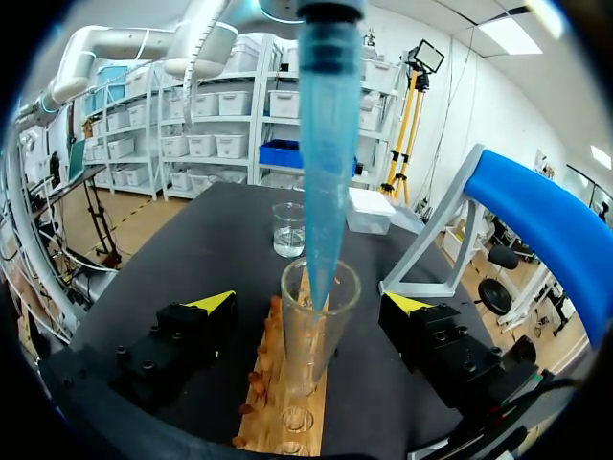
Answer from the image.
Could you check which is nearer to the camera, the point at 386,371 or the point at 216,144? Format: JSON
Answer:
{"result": "point at 386,371"}
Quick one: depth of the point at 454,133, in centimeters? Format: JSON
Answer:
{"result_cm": 187.0}
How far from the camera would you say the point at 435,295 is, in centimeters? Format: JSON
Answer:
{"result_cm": 30.5}
